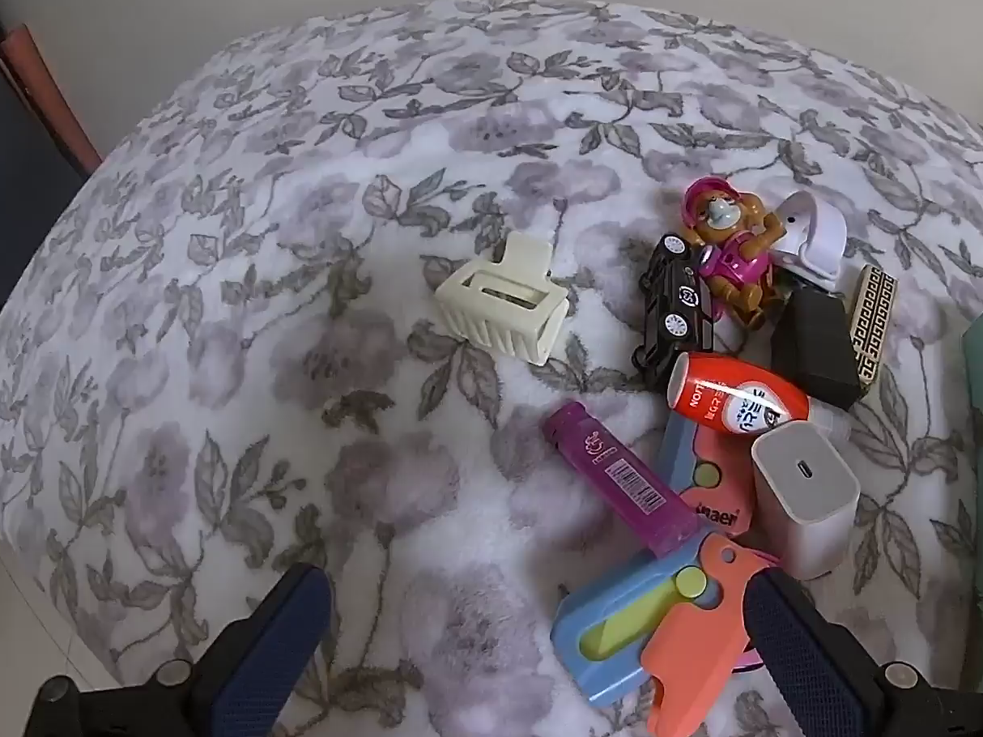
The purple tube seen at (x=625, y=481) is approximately 18mm in width.
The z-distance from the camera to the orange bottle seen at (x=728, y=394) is 166mm.
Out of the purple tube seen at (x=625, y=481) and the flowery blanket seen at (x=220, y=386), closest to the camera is the purple tube.
